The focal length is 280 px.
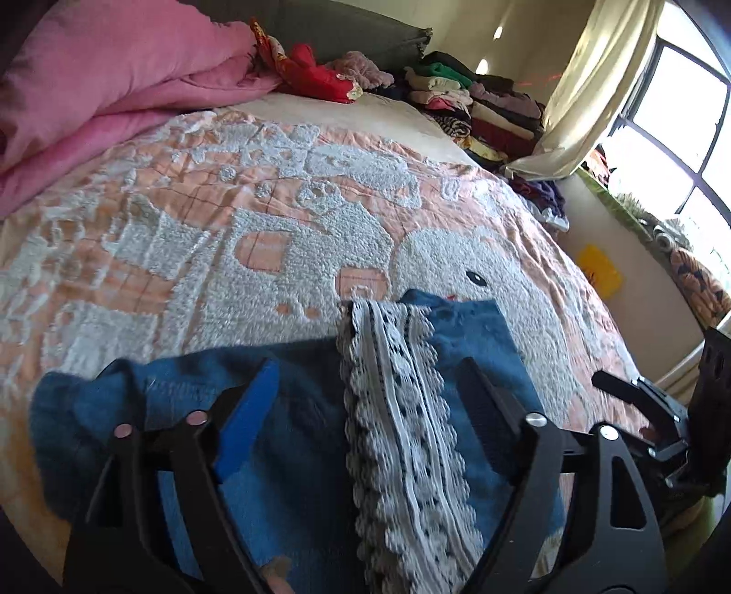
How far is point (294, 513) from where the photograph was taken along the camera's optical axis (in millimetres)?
110

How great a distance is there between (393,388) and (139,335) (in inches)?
6.85

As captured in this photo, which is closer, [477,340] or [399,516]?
[399,516]

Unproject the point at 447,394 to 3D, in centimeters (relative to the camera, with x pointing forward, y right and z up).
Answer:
(17.4, 5.6, -6.9)

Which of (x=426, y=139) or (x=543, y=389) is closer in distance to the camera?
(x=543, y=389)

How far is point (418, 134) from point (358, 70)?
2.771ft

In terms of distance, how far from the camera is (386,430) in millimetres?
141

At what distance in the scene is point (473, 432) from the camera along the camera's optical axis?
6.53 inches

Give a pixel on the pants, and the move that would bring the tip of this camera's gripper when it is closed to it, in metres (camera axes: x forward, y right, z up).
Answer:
(283, 438), offset (0.003, -0.044, -0.045)

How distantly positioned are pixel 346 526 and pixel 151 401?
0.388 ft

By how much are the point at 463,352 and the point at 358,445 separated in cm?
10.4

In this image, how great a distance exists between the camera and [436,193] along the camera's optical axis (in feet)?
1.48

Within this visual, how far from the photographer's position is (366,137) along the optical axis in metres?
0.53

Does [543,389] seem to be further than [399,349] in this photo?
Yes

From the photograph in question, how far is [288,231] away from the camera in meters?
0.26

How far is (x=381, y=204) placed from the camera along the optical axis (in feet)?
1.17

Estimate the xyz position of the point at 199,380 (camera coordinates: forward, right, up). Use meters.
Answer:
(0.126, -0.088, -0.047)

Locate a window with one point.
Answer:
[675, 136]

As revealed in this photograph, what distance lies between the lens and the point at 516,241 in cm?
44.4
